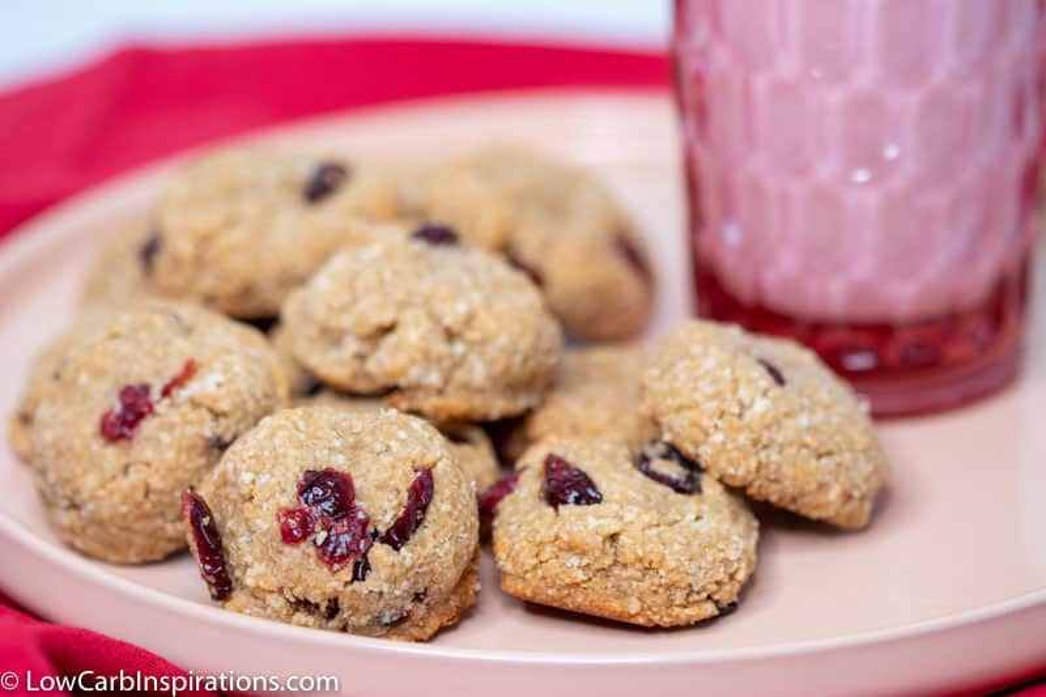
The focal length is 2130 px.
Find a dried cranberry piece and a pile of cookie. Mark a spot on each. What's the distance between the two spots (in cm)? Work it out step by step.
Dried cranberry piece: pixel (207, 544), depth ≈ 33.2 cm
Pile of cookie: pixel (422, 403), depth ≈ 35.8 cm
Offset in the image plane ≈ 3.9 cm
Depth offset = 35.8 − 33.2 = 2.6 cm
Distance = √(offset in the image plane² + depth offset²) = √(3.9² + 2.6²) = 4.7 cm
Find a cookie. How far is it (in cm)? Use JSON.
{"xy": [340, 525], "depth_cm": 32.5}
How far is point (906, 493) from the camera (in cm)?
37.7
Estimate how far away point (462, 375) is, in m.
0.359
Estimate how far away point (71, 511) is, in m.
0.356
